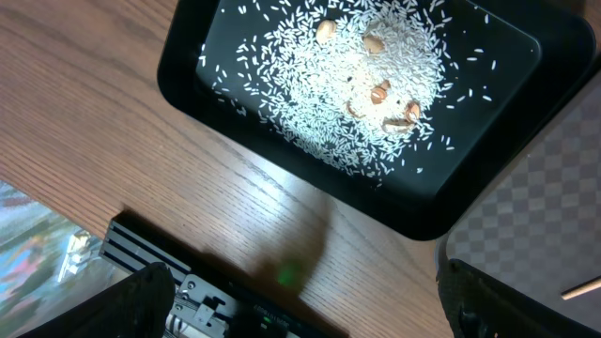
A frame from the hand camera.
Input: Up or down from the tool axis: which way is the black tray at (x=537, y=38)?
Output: up
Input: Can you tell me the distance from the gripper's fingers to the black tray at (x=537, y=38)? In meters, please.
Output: 0.251 m
